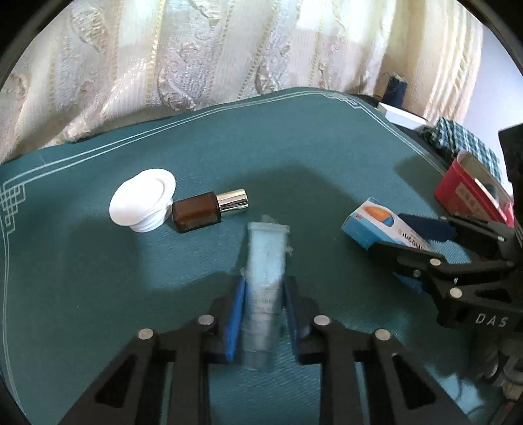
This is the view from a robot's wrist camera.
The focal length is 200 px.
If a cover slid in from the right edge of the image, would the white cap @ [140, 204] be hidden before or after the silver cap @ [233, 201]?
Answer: after
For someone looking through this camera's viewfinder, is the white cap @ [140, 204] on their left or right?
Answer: left
